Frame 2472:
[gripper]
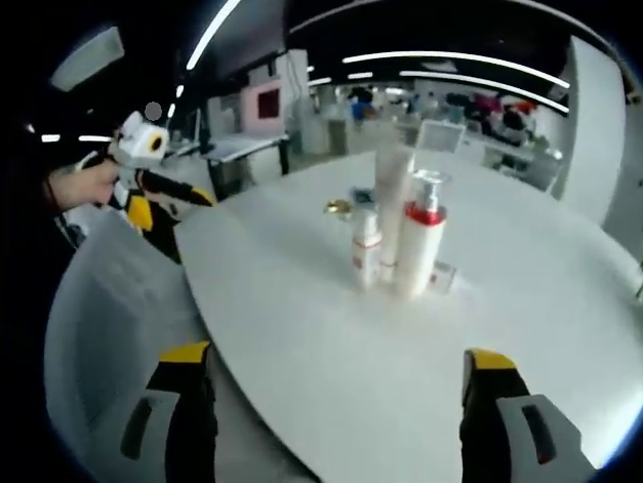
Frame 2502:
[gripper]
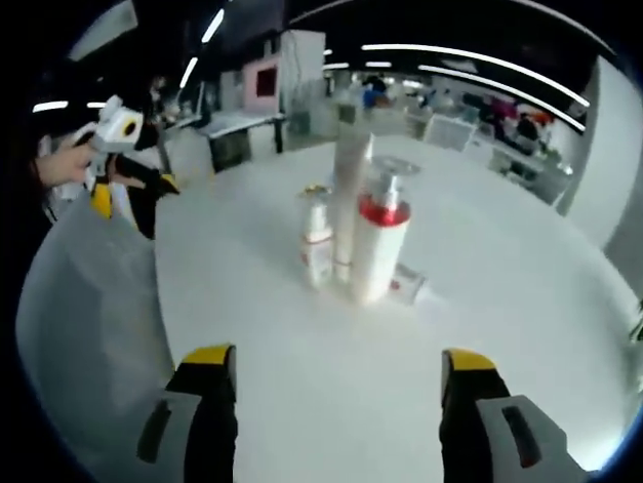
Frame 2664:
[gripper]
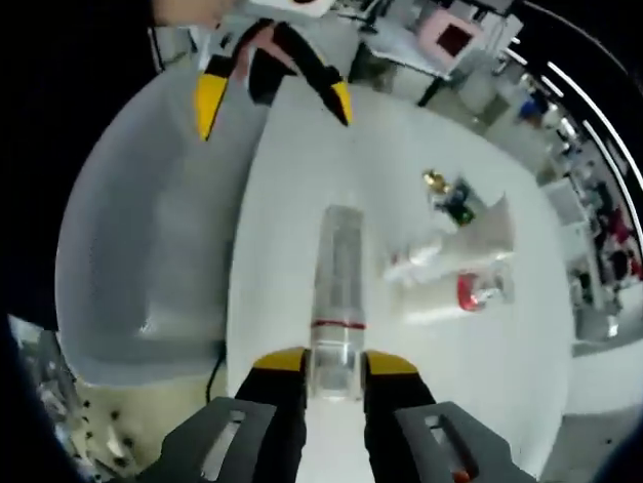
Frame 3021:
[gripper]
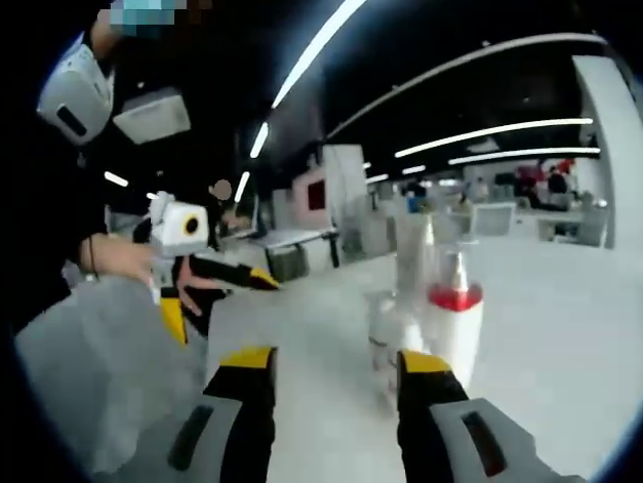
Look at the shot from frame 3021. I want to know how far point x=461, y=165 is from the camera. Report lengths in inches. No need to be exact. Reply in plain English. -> Roughly 135 inches.
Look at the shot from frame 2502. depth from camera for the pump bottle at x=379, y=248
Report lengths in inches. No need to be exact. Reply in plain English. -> I'd say 7 inches.
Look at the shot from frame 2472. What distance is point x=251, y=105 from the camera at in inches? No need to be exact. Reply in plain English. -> 30 inches, roughly.
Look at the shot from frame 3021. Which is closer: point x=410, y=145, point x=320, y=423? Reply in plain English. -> Point x=320, y=423 is in front.
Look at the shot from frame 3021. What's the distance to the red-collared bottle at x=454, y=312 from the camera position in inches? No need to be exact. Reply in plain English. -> It's 5 inches away.
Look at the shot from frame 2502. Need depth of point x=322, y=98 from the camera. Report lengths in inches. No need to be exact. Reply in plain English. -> Roughly 125 inches from the viewpoint.
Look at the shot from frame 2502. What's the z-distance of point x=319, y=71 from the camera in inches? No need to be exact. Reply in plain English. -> The depth is 123 inches.
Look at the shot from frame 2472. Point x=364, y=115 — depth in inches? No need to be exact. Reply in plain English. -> I'd say 109 inches.
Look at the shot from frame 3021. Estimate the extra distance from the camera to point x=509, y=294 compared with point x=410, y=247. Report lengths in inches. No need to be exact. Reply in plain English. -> Around 5 inches deeper.
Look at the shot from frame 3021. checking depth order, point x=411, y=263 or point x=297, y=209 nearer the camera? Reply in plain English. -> The nearer one is point x=411, y=263.
